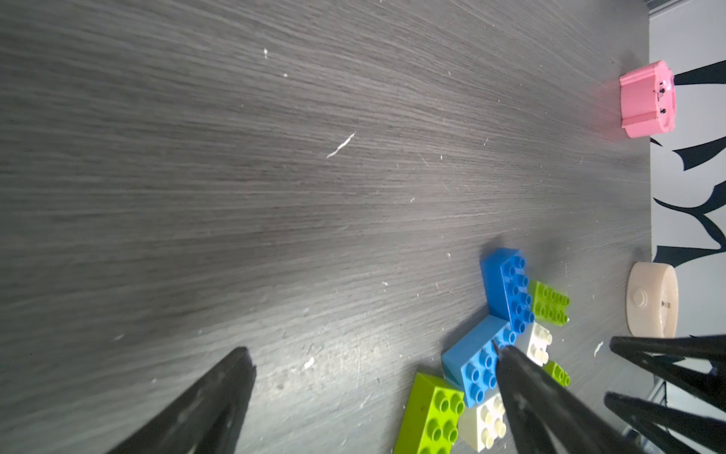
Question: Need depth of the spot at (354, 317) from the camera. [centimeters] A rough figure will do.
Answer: 15 cm

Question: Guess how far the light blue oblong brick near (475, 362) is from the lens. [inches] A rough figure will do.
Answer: 7 in

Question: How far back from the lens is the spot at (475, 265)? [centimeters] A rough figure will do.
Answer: 21 cm

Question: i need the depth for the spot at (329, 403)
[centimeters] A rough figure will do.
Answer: 14 cm

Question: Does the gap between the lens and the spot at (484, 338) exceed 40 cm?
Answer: no

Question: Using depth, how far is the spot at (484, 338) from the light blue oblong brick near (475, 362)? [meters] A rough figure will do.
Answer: 0.02 m

